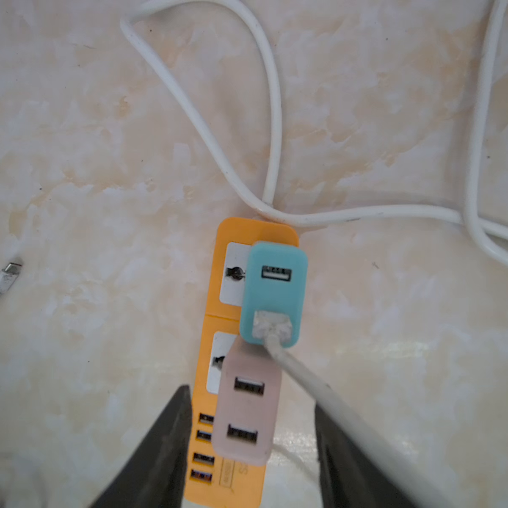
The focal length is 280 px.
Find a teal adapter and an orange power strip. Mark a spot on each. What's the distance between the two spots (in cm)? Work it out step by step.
Teal adapter: at (277, 261), depth ≈ 12.3 cm
Orange power strip: at (224, 484), depth ≈ 15.7 cm
Offset across the image ≈ 12.0 cm
Depth offset = 15.7 - 12.3 = 3.4 cm
Total distance = sqrt(offset across the image^2 + depth offset^2) = sqrt(12.0^2 + 3.4^2) = 12.5 cm
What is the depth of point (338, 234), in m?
0.191
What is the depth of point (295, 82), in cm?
19.4
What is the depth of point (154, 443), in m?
0.071
